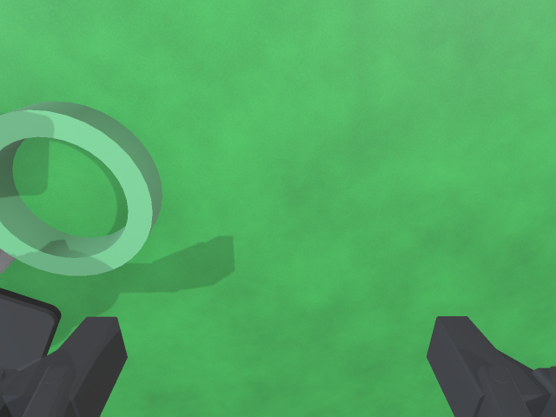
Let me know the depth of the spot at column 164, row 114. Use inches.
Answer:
8.1 inches
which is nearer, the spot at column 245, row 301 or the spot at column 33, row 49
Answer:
the spot at column 33, row 49
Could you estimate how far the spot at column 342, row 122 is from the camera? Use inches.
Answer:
8.4 inches
